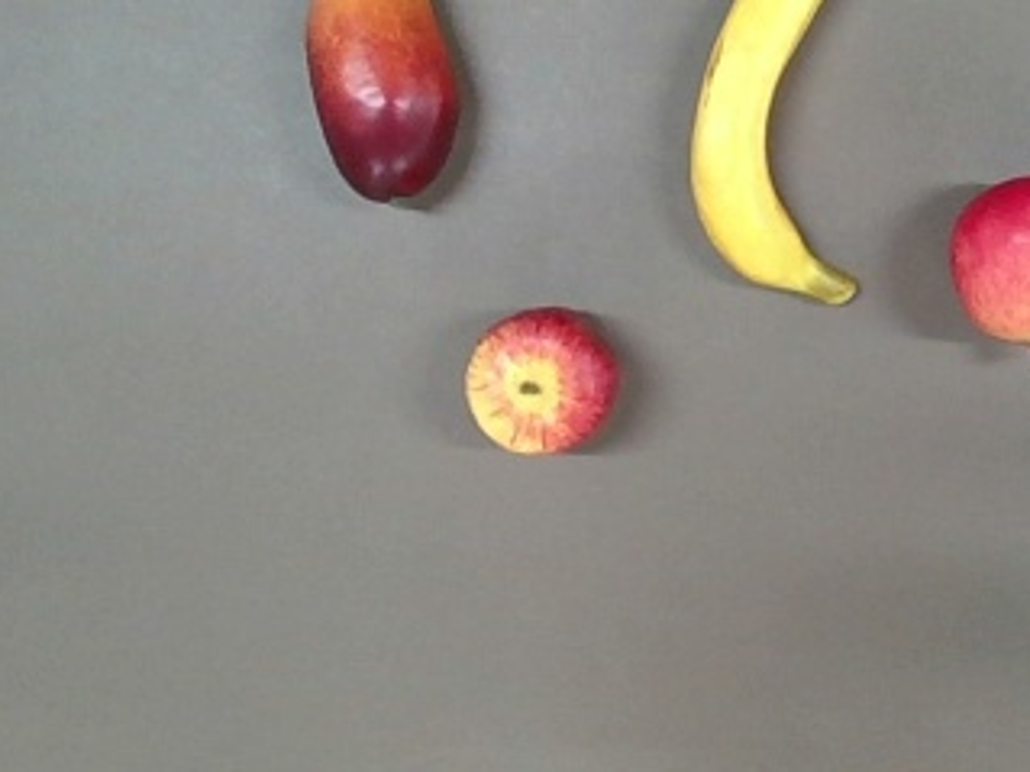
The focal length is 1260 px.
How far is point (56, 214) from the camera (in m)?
0.64
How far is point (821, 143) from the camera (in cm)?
62.3
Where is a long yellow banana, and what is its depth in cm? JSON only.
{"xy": [763, 101], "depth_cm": 59.2}
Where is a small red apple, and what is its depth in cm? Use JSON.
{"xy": [540, 382], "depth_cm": 57.9}
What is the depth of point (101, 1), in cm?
62.9
